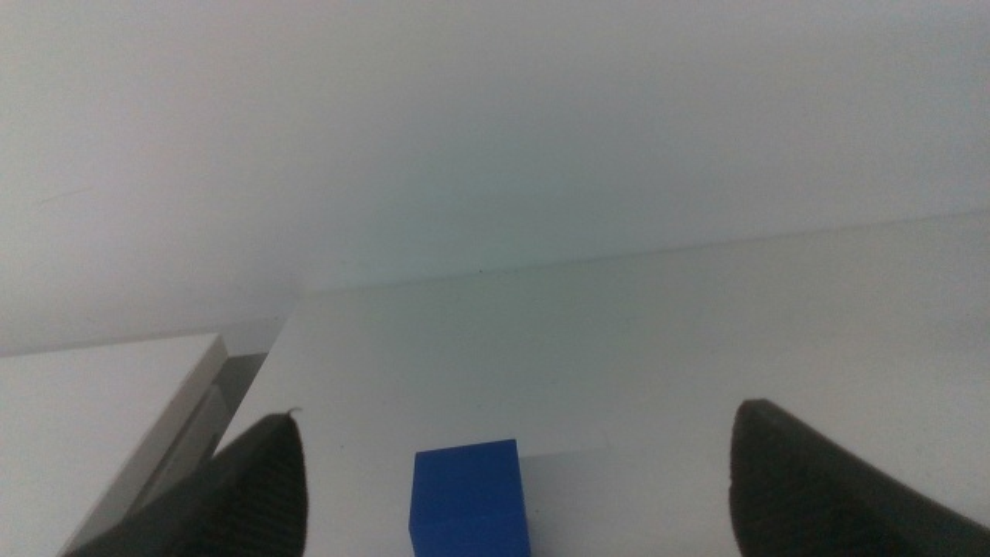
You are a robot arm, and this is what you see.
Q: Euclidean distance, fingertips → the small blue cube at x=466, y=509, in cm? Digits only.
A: 20.1
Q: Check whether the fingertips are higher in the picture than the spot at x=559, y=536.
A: yes
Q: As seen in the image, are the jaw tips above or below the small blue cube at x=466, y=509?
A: above
